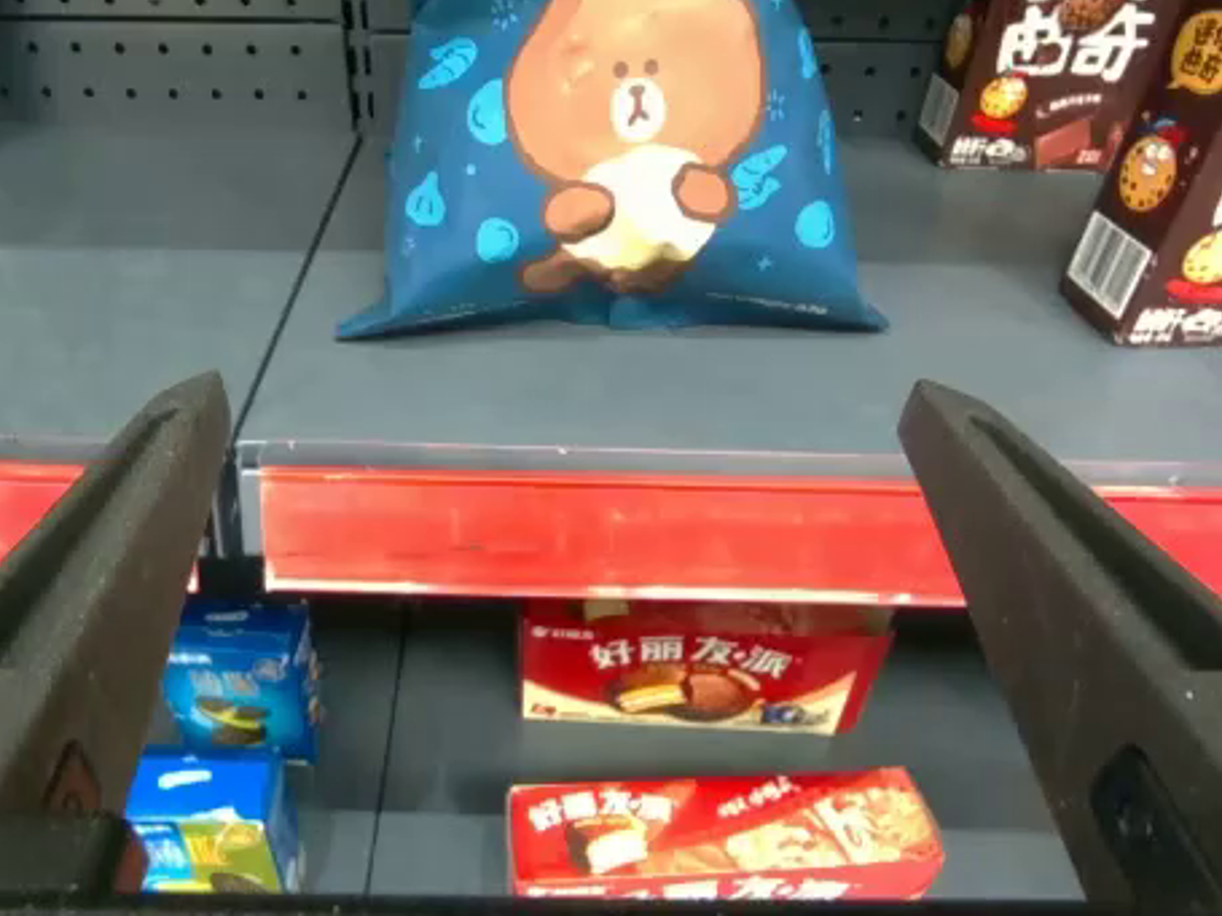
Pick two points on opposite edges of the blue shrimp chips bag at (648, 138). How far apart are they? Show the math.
True span ≈ 15.1 cm
Endpoints: (395, 143), (833, 136)
Apparent span = √((833 - 395)² + (143 - 136)²) = 438 px
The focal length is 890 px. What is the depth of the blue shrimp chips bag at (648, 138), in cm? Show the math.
Depth = focal length · true span / apparent span = 890 · 15.1 / 438 = 30.7 cm
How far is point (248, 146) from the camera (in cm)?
46.9
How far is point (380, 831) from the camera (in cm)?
59.8
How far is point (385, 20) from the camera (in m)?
0.458
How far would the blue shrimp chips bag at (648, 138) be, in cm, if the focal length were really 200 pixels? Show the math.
Depth = focal length · true span / apparent span = 200 · 15.1 / 438 = 6.9 cm
